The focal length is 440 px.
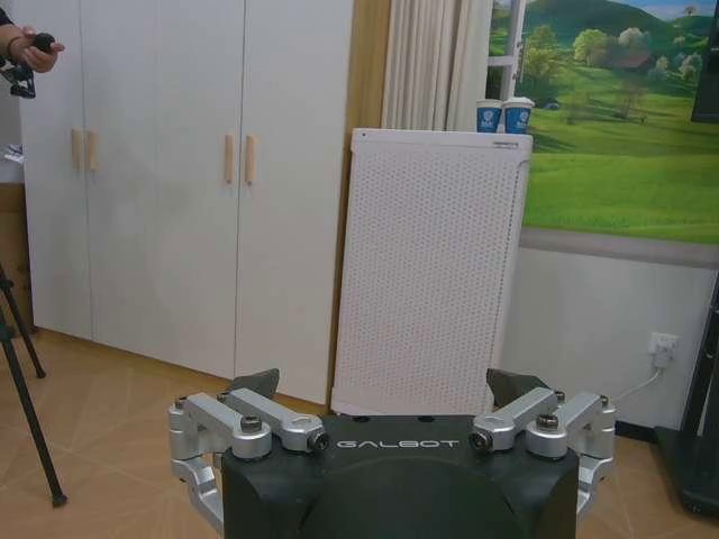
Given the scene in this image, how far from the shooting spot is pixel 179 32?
160.6cm

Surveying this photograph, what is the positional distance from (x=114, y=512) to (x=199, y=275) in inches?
34.10

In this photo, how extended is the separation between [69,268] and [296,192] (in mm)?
1242

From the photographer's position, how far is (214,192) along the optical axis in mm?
1659

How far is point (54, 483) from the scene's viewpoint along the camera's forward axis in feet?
3.78

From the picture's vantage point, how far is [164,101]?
65.99 inches

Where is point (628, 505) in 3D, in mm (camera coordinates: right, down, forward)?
(811, 698, 1333)

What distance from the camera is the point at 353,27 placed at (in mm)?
1389

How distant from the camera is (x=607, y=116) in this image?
5.207ft

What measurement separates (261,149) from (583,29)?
123.1 centimetres

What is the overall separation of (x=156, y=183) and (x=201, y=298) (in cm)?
49.0

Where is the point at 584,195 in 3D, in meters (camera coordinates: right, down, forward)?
(0.839, -0.302, 1.654)

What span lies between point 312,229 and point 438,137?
1.697 feet

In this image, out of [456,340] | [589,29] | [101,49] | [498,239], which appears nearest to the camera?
[498,239]

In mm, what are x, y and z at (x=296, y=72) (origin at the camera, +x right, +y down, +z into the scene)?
(-218, -679, 1468)

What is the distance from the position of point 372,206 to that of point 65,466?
121.8 cm

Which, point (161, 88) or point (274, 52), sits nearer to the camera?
point (274, 52)

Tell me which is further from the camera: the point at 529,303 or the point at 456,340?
the point at 529,303

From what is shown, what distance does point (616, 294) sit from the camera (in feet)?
5.46

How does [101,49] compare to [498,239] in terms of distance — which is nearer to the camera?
[498,239]

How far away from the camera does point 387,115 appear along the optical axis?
173.5 cm

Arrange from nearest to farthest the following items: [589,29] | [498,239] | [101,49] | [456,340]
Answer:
[498,239], [456,340], [589,29], [101,49]

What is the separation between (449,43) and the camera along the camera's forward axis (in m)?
1.62
